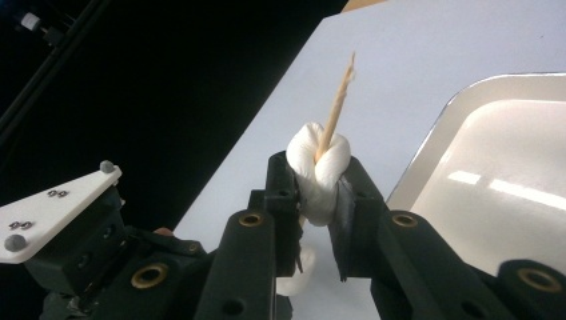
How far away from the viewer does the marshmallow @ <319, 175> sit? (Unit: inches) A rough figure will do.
4

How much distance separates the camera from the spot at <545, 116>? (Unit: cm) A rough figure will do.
18

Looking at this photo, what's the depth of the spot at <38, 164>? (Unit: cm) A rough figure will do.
89

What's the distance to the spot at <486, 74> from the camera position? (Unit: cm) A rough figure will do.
22

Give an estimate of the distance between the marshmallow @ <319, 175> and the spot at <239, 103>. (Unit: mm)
998

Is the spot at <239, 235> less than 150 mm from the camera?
yep

